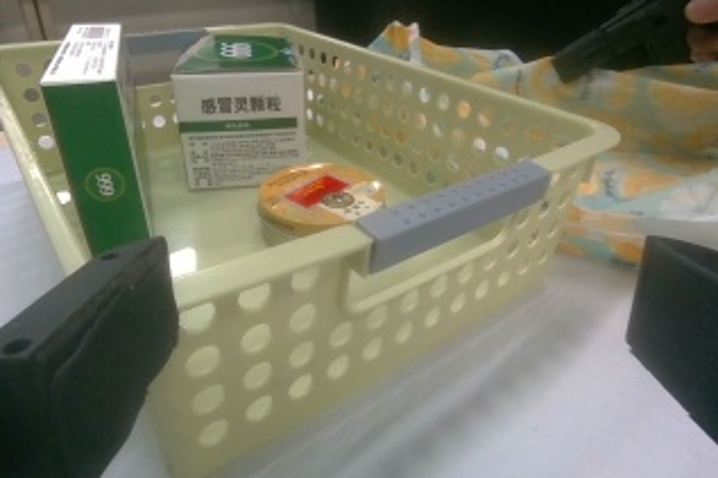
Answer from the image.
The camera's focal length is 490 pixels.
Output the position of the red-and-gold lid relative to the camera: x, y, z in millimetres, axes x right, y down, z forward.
(-15, -13, 265)
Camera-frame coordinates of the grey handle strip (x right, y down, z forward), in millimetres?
(29, -3, 141)
